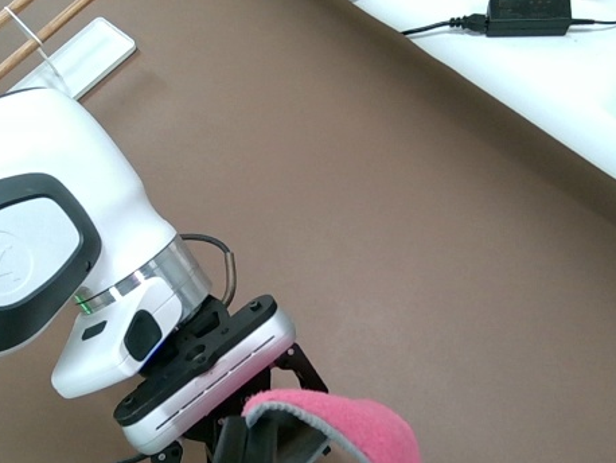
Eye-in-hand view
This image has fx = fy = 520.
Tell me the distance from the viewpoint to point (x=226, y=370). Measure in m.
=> 0.336 meters
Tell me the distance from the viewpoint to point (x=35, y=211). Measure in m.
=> 0.260 meters
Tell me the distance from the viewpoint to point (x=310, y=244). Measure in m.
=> 0.661 meters
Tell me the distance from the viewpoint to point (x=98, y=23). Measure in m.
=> 0.885 meters
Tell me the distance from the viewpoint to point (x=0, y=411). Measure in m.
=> 0.610 meters
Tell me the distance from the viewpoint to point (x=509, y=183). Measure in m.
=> 0.665 meters
